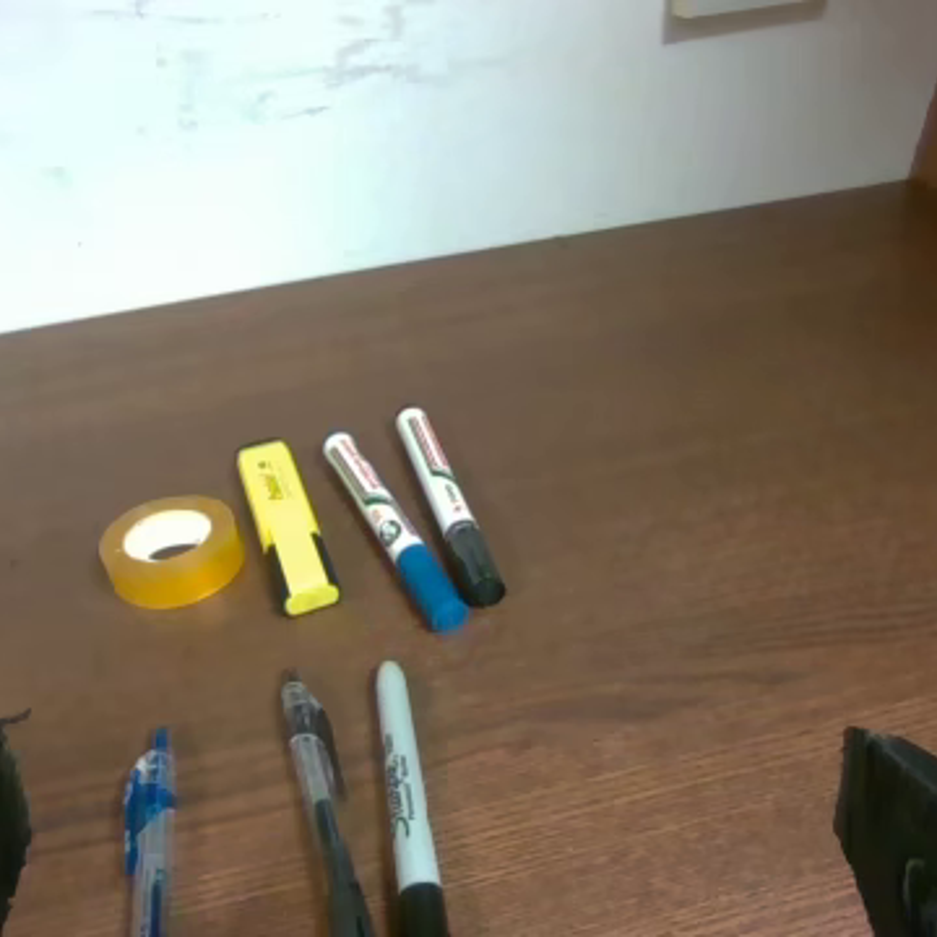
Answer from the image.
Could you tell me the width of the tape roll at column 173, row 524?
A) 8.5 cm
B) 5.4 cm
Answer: B
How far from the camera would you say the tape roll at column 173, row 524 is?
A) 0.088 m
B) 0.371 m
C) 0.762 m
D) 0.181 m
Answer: B
